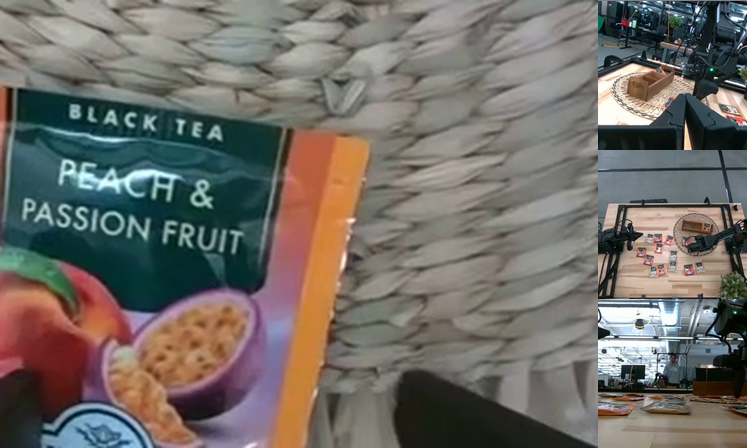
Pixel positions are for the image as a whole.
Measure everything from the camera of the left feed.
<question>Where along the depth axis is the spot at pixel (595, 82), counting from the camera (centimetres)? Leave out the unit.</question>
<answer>11.1</answer>
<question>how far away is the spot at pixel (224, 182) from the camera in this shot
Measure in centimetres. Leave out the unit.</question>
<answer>9.7</answer>
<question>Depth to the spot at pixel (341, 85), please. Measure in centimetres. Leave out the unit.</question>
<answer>10.7</answer>
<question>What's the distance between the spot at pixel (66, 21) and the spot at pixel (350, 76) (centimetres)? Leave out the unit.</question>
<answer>4.4</answer>
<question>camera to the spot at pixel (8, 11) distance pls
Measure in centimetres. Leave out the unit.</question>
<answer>9.9</answer>
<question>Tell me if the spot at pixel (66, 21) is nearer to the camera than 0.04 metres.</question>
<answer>no</answer>
